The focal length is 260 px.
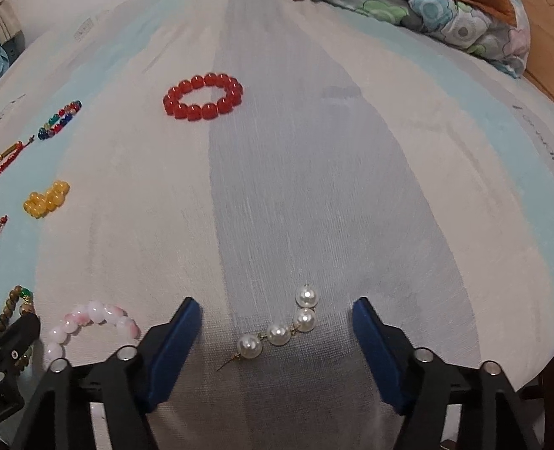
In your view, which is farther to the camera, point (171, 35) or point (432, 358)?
point (171, 35)

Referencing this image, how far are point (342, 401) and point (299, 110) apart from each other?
214 mm

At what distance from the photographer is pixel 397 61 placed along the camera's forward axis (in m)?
0.305

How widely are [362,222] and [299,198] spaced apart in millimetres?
42

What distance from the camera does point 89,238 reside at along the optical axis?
141mm

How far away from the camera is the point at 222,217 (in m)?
0.152

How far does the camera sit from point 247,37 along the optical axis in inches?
12.93

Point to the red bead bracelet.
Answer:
(203, 97)

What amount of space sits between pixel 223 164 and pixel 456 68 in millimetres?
502

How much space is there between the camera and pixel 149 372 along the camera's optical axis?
6.4 cm

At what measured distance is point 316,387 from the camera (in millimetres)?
107

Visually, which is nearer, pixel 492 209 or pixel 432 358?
pixel 432 358

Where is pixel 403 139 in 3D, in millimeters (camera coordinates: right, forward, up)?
(110, 199, 76)

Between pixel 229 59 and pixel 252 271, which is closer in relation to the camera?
pixel 252 271

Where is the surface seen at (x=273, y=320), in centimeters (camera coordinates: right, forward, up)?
(-0.2, 12.3, -4.8)

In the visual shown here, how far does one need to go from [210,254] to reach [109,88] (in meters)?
0.286

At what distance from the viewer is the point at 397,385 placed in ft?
0.206
